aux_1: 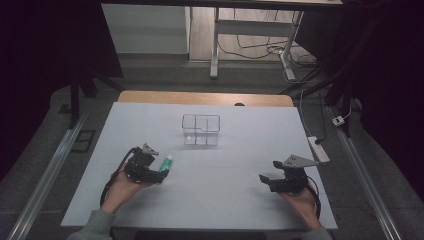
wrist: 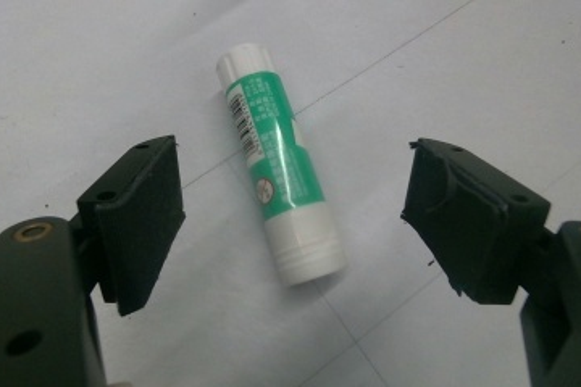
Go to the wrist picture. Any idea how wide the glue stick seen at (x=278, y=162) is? 0.9 inches or so.
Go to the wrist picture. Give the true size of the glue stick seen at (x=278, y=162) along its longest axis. That's around 3.8 inches.
